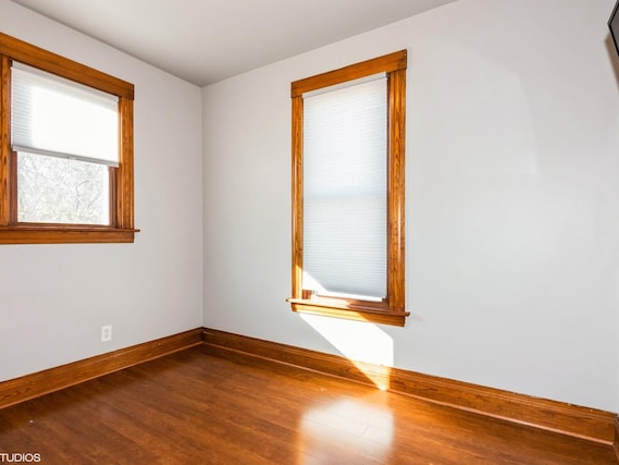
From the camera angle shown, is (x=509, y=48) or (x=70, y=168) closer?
(x=509, y=48)

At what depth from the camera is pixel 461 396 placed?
7.65 feet

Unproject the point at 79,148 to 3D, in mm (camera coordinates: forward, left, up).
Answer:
(2696, 1750, 638)

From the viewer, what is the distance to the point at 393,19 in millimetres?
2548

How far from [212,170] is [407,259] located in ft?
7.08

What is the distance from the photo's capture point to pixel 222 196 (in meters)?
3.55

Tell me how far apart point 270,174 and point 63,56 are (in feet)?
5.76

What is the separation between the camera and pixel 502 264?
223cm

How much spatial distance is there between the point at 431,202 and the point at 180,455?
2.09m

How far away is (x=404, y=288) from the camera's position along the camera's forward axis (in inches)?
101

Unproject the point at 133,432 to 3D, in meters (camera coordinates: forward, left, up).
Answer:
(1.97, 0.98, -1.11)

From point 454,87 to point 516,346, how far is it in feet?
5.48

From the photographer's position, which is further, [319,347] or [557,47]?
[319,347]

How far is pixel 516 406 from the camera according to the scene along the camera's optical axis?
7.14ft

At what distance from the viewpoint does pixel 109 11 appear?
2.39 m

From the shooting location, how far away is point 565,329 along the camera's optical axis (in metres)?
2.06

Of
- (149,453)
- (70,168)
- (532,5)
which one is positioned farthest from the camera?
(70,168)

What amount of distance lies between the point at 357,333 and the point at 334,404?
564 mm

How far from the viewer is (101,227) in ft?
9.42

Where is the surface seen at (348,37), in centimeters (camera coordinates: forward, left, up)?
(279, -30, 151)

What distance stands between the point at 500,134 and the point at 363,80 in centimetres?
105

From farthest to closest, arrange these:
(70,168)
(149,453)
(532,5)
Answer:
(70,168), (532,5), (149,453)

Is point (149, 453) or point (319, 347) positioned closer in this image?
point (149, 453)
